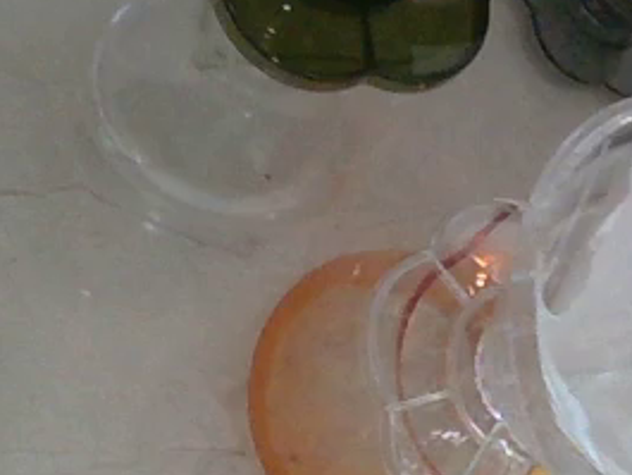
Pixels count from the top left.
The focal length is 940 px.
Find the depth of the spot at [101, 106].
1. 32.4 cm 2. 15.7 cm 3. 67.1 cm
1. 32.4 cm
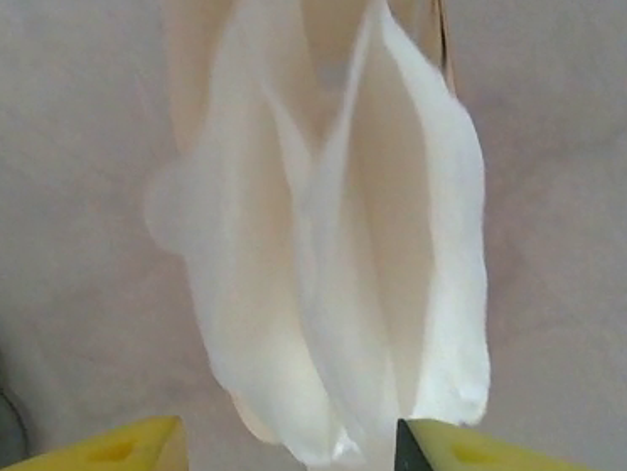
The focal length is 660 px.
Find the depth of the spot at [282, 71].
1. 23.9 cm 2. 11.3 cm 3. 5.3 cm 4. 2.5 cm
2. 11.3 cm
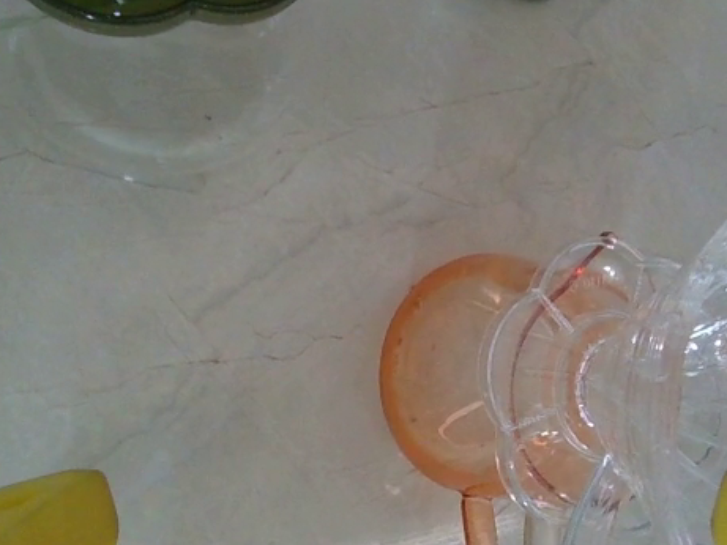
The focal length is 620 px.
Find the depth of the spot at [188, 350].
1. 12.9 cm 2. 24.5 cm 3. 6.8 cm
2. 24.5 cm
